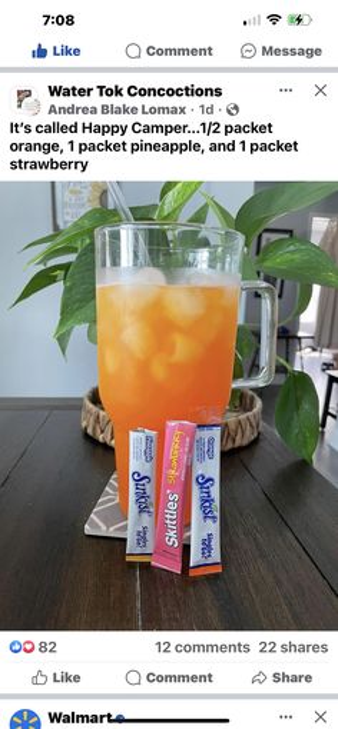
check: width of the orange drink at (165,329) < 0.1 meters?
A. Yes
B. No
B
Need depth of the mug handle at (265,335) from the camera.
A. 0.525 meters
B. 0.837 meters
A
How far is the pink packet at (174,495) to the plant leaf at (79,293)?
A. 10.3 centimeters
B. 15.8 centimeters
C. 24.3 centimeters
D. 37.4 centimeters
C
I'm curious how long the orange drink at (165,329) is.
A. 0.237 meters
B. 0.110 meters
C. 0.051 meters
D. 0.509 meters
A
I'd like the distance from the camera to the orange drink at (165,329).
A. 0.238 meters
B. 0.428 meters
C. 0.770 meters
B
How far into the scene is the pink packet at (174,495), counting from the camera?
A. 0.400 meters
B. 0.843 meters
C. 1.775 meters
A
